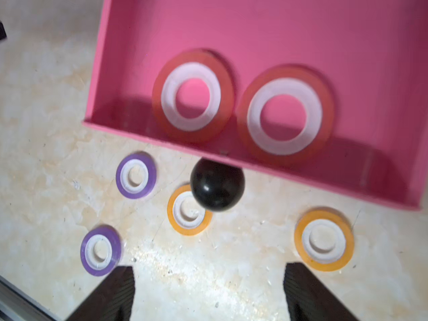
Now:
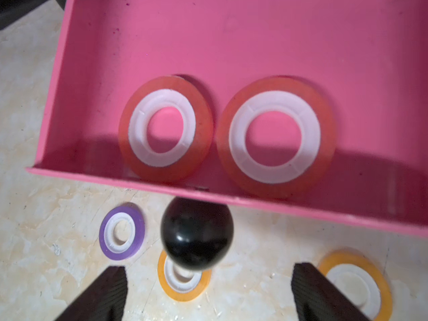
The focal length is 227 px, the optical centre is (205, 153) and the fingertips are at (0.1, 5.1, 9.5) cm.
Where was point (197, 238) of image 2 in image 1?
[218, 193]
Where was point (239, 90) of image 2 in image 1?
[260, 73]
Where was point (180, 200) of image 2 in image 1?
[205, 161]
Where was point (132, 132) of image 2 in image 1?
[164, 97]
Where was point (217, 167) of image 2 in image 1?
[233, 135]
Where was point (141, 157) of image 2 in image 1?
[171, 120]
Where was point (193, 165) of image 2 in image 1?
[215, 132]
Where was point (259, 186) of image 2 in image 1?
[267, 155]
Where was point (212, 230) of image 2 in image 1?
[230, 187]
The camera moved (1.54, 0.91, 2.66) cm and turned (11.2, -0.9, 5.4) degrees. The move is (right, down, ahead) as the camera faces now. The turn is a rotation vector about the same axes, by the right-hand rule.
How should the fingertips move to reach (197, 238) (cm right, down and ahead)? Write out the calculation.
Match in image 1: (218, 193)
Lens distortion: small
With the camera's turn undone = (218, 193) rotated by (-11.2, 0.9, -5.4) degrees = (229, 239)
Parallax in x = 229 − 197 = 32 px
Pixels from centre = 229 − 205 = 24 px
Depth = (focal length × move right − pixels from centre × move ahead) ÷ parallax = (227 × 1.54 − 24 × 2.66) ÷ 32 = (349.58 − 63.84) ÷ 32 = 285.74 ÷ 32 = 8.9 cm
Right of the camera ≈ -0.3 cm
Down from the camera ≈ 3.1 cm
From the fingertips = (right, down, depth) − fingertips = (-0.3, 3.1, 8.9) − (0.1, 5.1, 9.5) = (-0.4, -2.0, -0.6) cm
If I closed now, would that point be between the fingertips? no
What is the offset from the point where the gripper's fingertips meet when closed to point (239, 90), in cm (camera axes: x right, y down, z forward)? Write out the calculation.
Match in image 1: (260, 73)
Lens distortion: small
With the camera's turn undone = (260, 73) rotated by (-11.2, 0.9, -5.4) degrees = (256, 115)
Parallax in y = 115 − 90 = 25 px
Pixels from centre = 115 − 153 = -38 px
Depth = (focal length × move down − pixels from centre × move ahead) ÷ parallax = (227 × 0.91 − (-38) × 2.66) ÷ 25 = (206.57 − (-101.08)) ÷ 25 = 307.65 ÷ 25 = 12.3 cm
Right of the camera ≈ 1.8 cm
Down from the camera ≈ -3.2 cm
From the fingertips = (right, down, depth) − fingertips = (1.8, -3.2, 12.3) − (0.1, 5.1, 9.5) = (1.7, -8.3, 2.8) cm
If I closed now, would that point be between the fingertips? no
